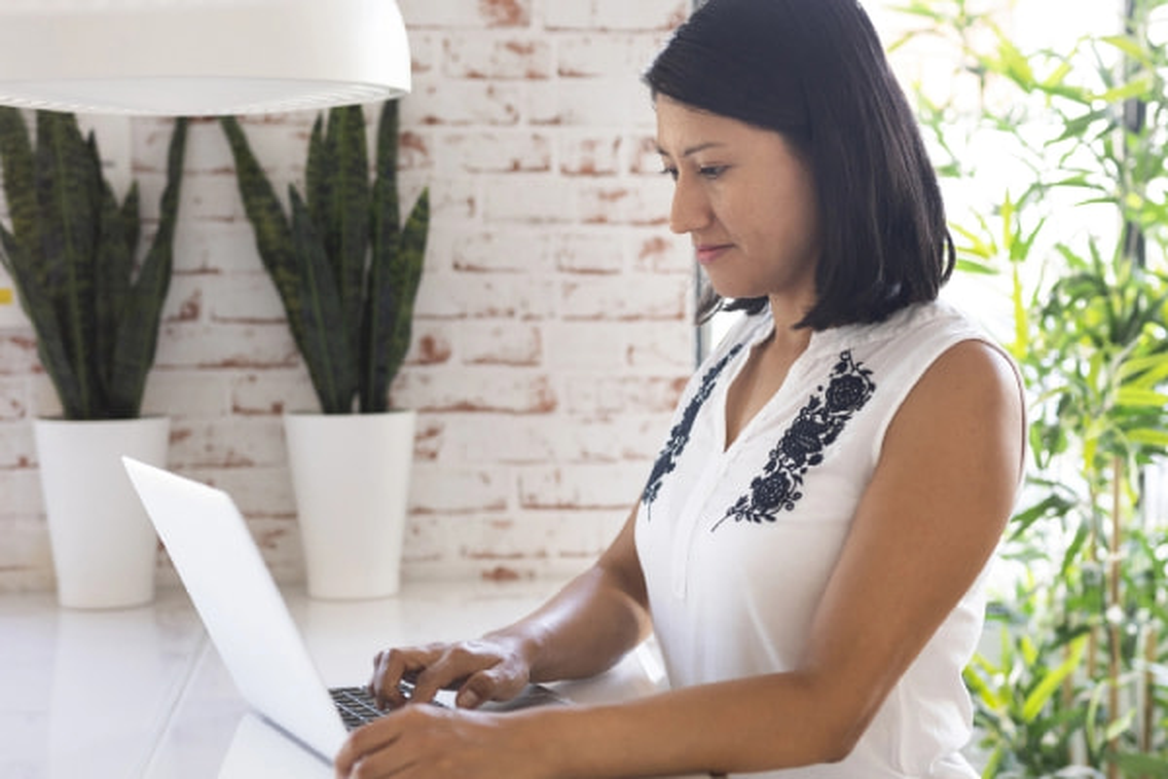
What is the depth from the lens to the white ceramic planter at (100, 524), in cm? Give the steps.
Edge pixels: (100, 420), (100, 609)
True span across the view ≈ 33.6 cm
Apparent span = 609 − 420 = 189 px
Focal length ≈ 1540 px
Distance = focal length × true span / apparent span = 1540 × 33.6 / 189 = 273.8 cm
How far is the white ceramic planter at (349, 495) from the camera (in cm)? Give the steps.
Edge pixels: (349, 414), (349, 600)
True span across the view ≈ 33.7 cm
Apparent span = 600 − 414 = 186 px
Distance = focal length × true span / apparent span = 1540 × 33.7 / 186 = 279.0 cm
